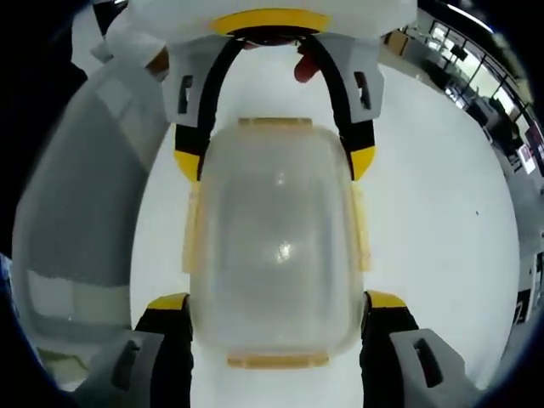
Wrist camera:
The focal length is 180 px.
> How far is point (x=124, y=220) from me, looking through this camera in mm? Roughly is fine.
186
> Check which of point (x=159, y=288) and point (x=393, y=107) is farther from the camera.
point (x=393, y=107)
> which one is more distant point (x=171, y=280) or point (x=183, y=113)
point (x=171, y=280)
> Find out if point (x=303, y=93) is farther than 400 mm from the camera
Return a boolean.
false
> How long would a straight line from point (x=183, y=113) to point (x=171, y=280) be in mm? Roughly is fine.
163
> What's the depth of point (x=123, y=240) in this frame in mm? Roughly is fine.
181
